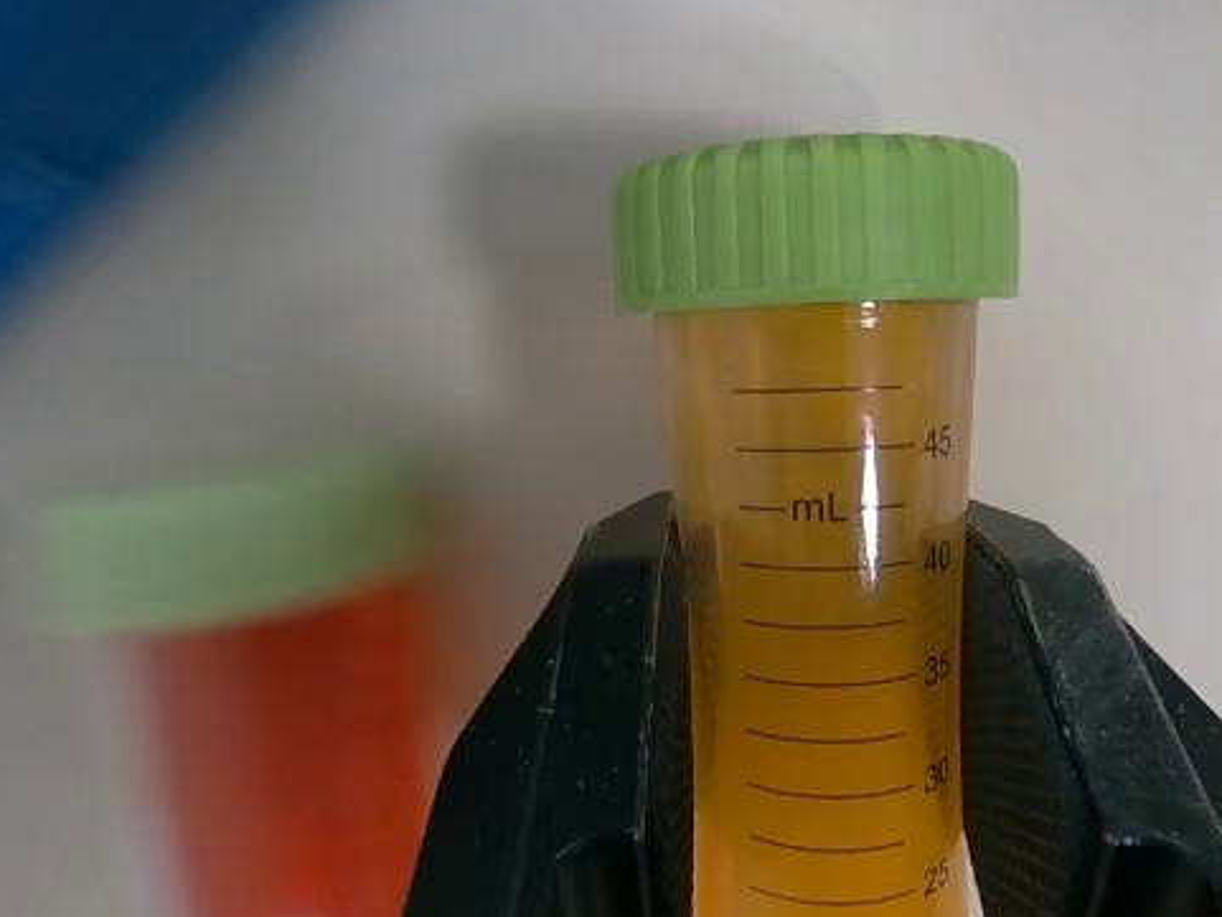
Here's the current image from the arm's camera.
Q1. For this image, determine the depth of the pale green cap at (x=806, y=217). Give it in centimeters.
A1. Roughly 7.5 centimeters.

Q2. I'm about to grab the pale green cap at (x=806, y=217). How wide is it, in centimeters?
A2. Around 1.2 centimeters across.

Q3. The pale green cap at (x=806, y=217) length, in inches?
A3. About 1.3 inches.

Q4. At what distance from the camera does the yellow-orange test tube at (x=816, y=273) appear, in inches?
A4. Looks like 3.0 inches.

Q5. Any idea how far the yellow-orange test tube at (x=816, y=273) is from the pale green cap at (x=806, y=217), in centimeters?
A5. My estimate is 0.4 centimeters.

